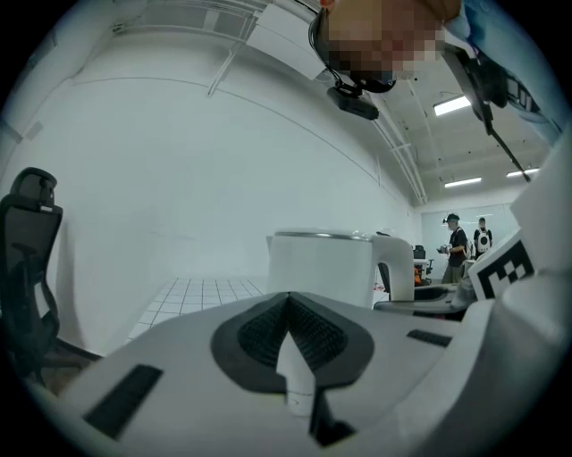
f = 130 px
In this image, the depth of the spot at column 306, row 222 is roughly 104.3cm.
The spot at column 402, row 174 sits 286.9cm from the camera.
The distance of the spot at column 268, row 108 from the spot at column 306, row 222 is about 101.8cm.
